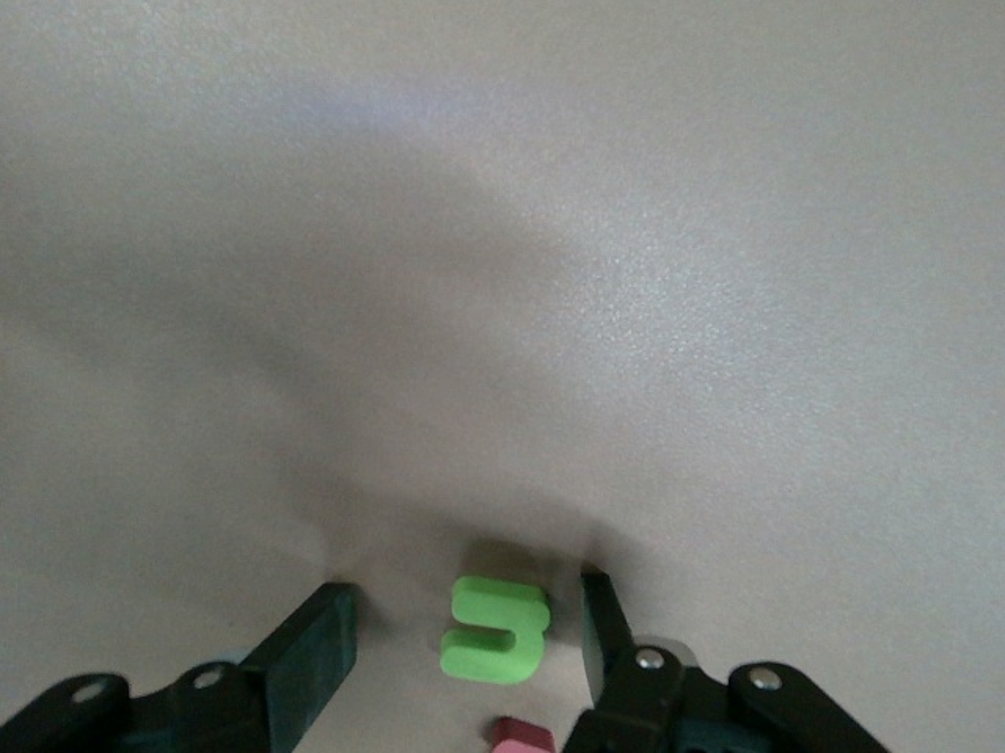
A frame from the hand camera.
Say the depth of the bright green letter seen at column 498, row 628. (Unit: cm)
15.1 centimeters
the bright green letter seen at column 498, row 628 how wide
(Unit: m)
0.022 meters
